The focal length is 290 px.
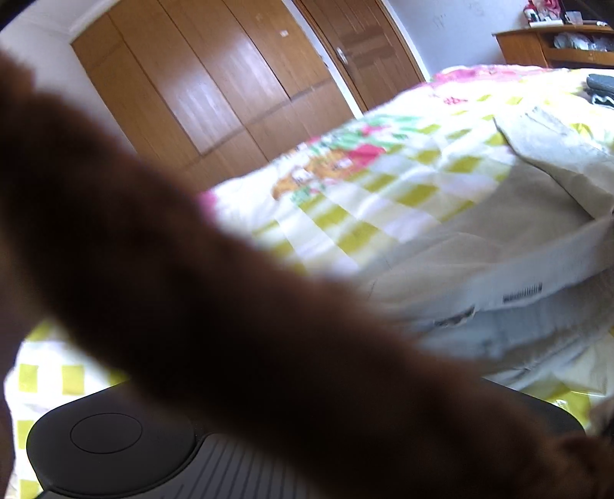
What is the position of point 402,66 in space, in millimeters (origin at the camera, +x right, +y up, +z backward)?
(1046, 2227, -2511)

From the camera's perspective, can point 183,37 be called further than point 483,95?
Yes

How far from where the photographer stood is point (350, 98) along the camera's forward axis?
260.0cm

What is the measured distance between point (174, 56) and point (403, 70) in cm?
236.0

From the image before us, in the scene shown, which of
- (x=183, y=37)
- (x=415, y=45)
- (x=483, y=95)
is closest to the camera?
(x=483, y=95)

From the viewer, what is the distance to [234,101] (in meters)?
1.941

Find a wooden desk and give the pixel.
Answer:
(557, 46)

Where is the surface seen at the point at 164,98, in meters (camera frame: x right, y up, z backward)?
(-1.145, 1.343, -1.794)

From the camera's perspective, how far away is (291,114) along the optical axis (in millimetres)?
2091

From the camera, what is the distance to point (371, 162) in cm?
59.2

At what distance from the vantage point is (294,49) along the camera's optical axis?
72.05 inches

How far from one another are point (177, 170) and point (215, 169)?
32.7cm

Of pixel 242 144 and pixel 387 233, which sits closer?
pixel 387 233

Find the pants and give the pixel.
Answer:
[499, 261]

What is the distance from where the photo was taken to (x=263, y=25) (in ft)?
5.484

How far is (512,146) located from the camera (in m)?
0.347

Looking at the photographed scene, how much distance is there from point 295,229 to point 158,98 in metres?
2.143

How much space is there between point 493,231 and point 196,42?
2.466 m

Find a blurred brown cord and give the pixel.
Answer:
[192, 307]

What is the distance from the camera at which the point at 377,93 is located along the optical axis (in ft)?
8.593
